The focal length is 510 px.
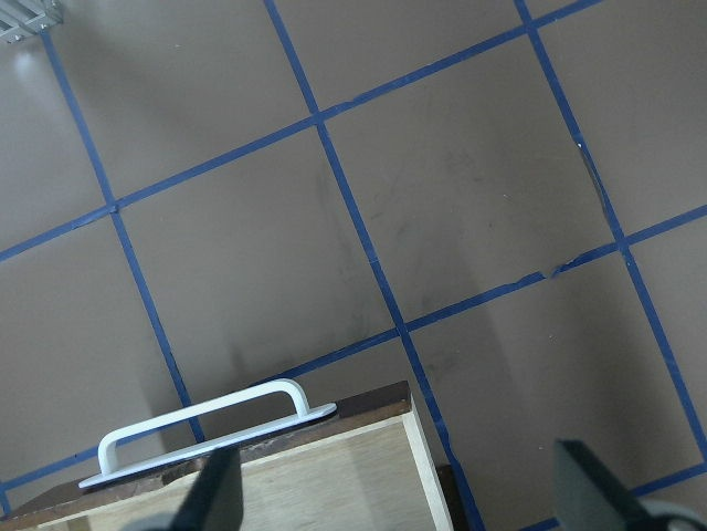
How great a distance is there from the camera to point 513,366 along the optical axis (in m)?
0.528

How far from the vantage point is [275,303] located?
54.6 centimetres

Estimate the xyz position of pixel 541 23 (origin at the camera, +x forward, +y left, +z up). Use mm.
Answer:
(527, -188, 247)

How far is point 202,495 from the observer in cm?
11.7

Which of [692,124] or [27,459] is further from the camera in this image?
[27,459]

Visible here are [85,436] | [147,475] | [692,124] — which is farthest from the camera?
[85,436]

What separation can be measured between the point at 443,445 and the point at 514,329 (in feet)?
0.465

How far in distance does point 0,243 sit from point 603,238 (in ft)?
2.143

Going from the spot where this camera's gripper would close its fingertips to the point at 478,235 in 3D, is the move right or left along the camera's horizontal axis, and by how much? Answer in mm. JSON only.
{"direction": "right", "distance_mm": 113}

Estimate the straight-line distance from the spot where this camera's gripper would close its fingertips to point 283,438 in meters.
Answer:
0.214

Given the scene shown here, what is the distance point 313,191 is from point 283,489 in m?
0.290

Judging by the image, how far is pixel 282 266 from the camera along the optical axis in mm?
546

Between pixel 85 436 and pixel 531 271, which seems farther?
pixel 85 436

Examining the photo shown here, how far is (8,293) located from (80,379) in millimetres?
127

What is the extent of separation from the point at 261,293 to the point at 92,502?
245 mm

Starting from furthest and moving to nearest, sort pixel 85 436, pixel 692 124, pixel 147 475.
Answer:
pixel 85 436 → pixel 692 124 → pixel 147 475

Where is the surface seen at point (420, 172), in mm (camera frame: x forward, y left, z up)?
(536, -63, 95)

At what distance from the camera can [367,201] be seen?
54.0cm

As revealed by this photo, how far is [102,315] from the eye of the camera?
1.836ft

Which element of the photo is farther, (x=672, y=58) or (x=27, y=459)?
(x=27, y=459)

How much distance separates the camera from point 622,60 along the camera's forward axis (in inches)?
20.50

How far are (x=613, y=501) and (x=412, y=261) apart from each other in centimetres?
42.8

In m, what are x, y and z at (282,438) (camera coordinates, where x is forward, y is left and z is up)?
(0.355, 0.054, -0.122)

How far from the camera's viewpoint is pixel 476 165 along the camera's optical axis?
1.744 feet

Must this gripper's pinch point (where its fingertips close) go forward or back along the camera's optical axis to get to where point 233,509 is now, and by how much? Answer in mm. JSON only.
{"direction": "back", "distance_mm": 23}

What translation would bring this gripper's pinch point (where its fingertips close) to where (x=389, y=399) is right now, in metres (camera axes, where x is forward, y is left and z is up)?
(0.215, -0.011, -0.041)

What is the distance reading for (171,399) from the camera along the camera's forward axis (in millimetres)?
554
